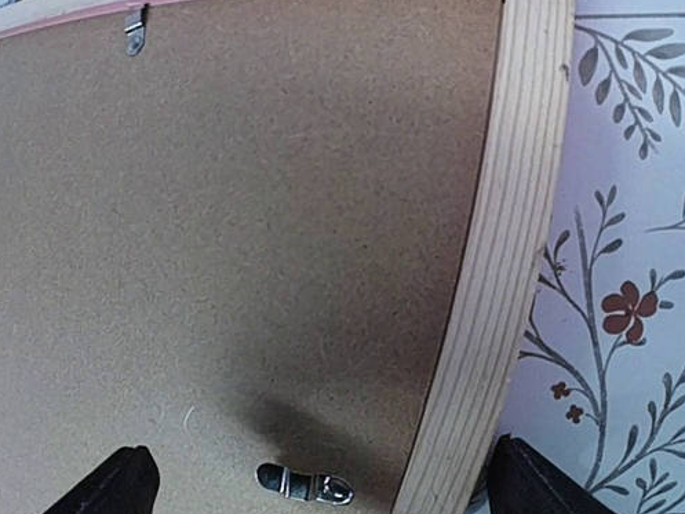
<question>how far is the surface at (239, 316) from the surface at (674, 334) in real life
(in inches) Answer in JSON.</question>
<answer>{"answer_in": 4.1}</answer>
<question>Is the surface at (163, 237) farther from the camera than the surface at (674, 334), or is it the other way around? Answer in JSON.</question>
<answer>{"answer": "surface at (163, 237)"}</answer>
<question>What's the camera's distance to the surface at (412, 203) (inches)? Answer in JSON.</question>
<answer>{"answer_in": 4.0}</answer>
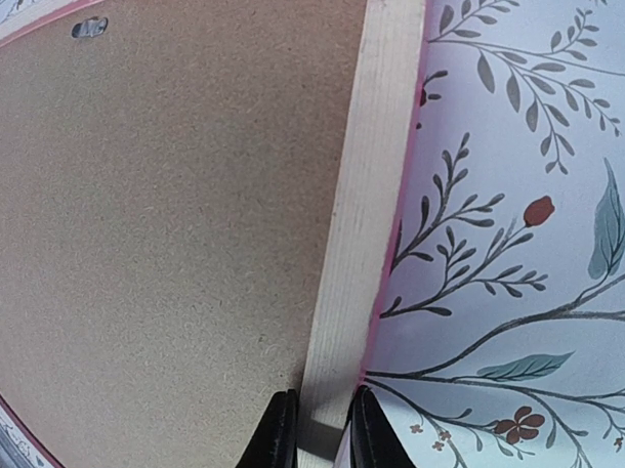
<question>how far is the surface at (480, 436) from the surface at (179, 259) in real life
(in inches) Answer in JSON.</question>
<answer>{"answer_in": 4.6}</answer>
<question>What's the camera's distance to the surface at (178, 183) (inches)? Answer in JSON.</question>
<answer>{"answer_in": 4.3}</answer>
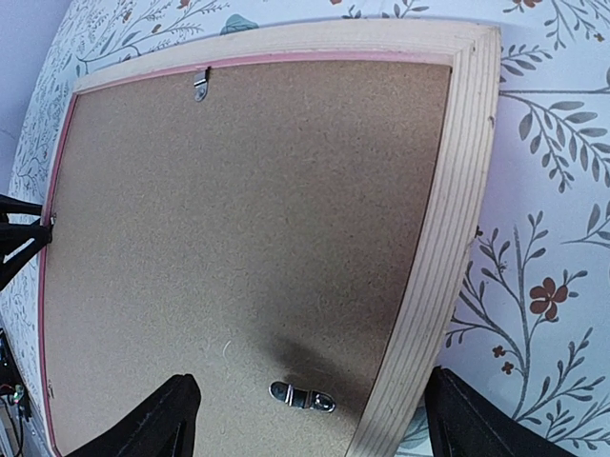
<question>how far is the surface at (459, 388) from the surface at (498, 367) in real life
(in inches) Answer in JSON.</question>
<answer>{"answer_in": 0.9}</answer>
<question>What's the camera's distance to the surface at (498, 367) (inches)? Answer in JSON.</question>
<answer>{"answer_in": 3.4}</answer>
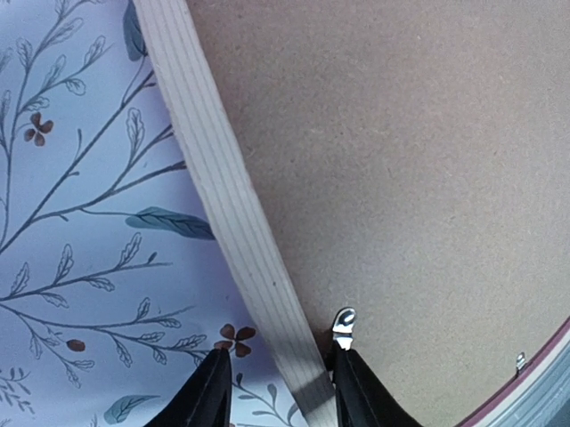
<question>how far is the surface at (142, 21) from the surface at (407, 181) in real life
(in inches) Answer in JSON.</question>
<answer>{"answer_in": 4.0}</answer>
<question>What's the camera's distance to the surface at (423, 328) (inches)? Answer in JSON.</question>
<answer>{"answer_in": 4.2}</answer>
